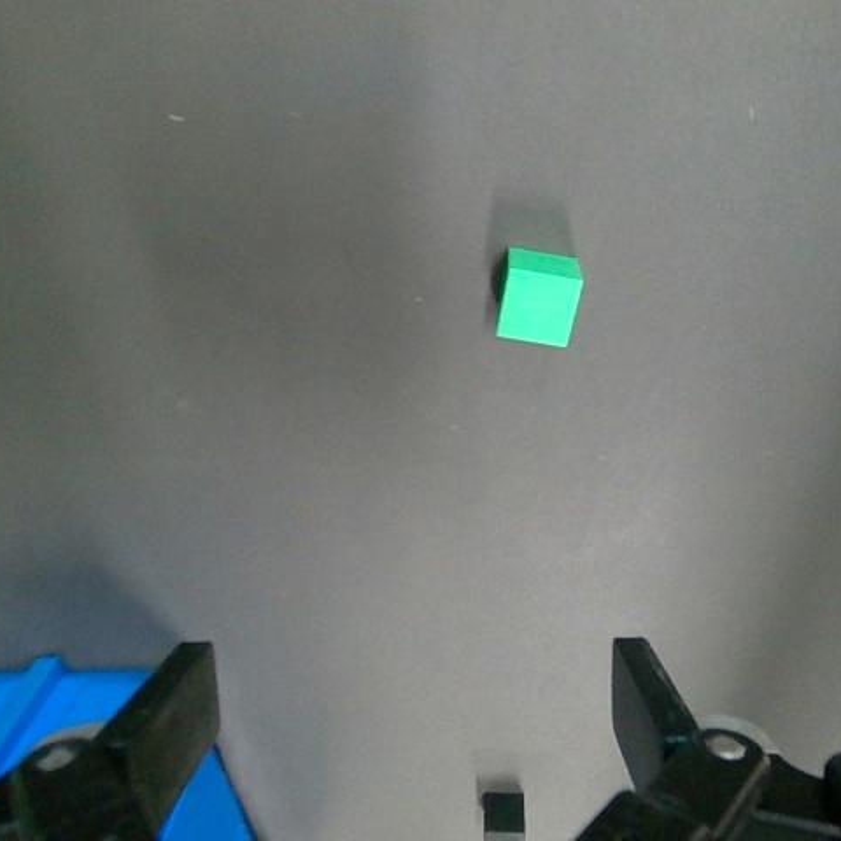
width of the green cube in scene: 36 mm.
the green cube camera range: 327 mm.
